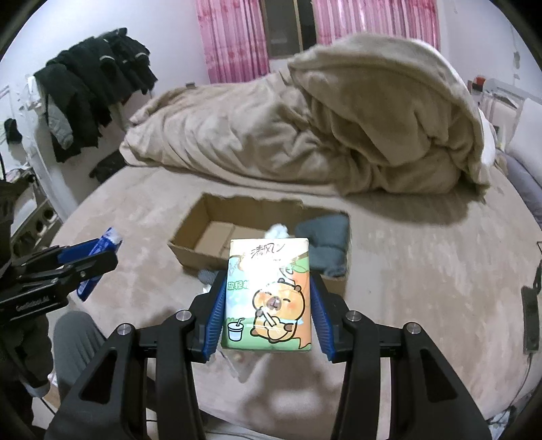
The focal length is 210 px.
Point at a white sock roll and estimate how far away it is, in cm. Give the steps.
Position in the image: (277, 231)
Opposite edges: (265, 231), (287, 230)
Size in the image = √((287 − 265)² + (231 − 230)²) = 22 px
Physical size ≈ 3.5 cm
Depth = focal length × physical size / size in the image = 210 × 3.5 / 22 = 33.4 cm
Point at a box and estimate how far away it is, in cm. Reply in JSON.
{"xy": [189, 233], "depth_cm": 33.3}
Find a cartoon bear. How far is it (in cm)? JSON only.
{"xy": [269, 291], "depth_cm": 10.1}
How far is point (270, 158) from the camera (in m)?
0.439
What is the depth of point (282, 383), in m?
0.194
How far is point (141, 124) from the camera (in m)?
0.666
